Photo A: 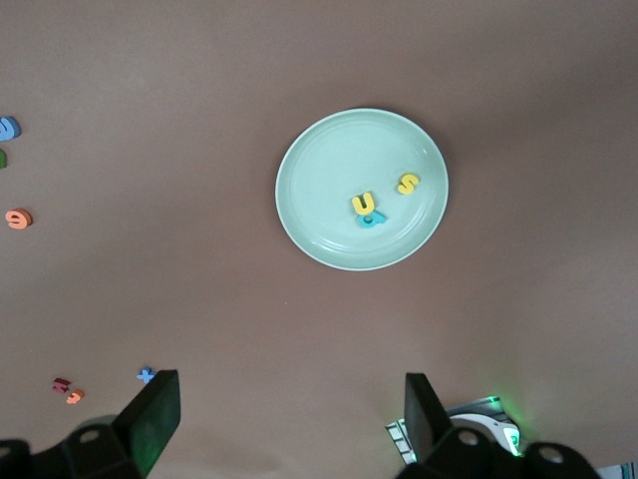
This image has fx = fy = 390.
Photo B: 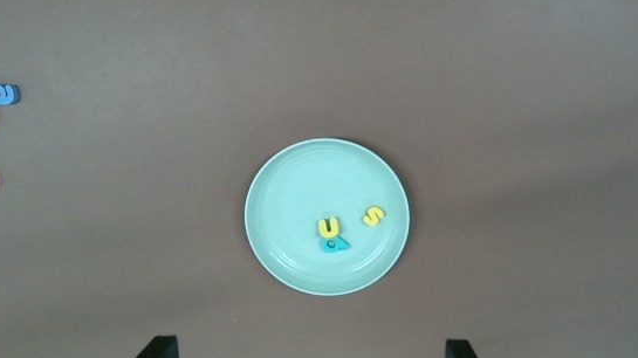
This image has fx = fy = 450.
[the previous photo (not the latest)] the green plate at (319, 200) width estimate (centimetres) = 19.7
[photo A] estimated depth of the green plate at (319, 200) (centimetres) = 46.8
